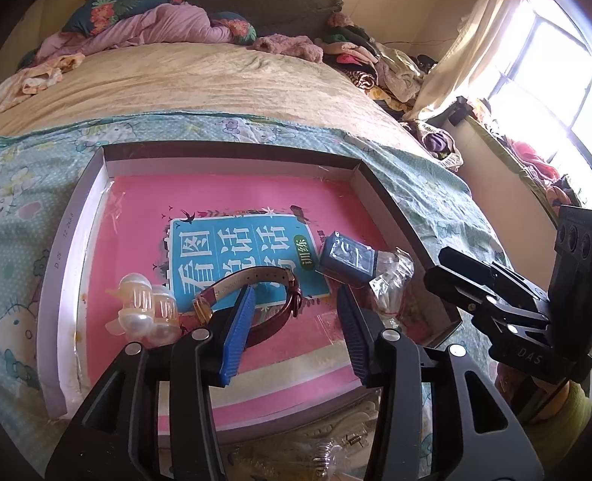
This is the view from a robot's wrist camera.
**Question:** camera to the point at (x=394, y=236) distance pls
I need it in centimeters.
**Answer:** Roughly 23.7 centimeters from the viewpoint.

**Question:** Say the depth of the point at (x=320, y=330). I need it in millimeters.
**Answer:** The point at (x=320, y=330) sits about 158 millimeters away.

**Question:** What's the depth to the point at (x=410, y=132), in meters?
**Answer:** I'd estimate 1.314 meters.

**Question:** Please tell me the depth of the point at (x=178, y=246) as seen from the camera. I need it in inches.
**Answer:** Its depth is about 6.3 inches.

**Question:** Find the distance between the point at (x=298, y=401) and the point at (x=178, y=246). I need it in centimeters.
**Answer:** It's about 13.8 centimeters.

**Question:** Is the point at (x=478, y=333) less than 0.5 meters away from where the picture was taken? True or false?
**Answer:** true

